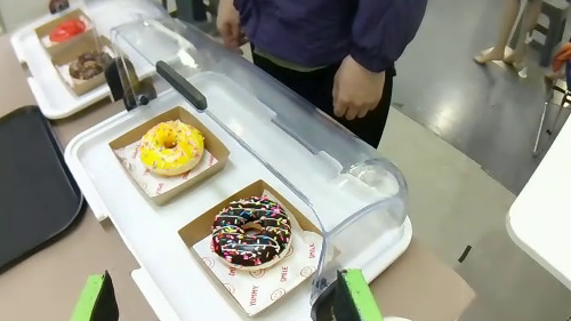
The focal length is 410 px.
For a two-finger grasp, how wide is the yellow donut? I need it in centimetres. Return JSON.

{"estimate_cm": 9.0}

